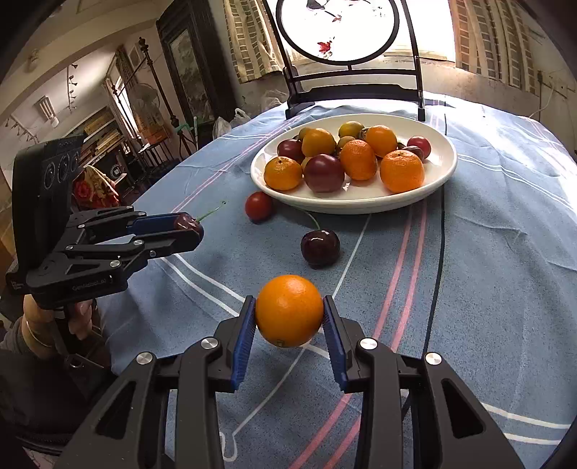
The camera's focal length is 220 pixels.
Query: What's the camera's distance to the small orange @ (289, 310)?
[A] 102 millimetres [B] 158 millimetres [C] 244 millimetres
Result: A
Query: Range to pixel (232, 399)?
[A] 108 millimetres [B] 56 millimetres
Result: A
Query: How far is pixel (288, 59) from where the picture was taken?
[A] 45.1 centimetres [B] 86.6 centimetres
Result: A
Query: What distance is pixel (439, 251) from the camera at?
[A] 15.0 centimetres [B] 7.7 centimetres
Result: A
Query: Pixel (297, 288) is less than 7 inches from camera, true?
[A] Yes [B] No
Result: A
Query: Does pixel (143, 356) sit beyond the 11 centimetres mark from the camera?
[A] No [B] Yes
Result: A
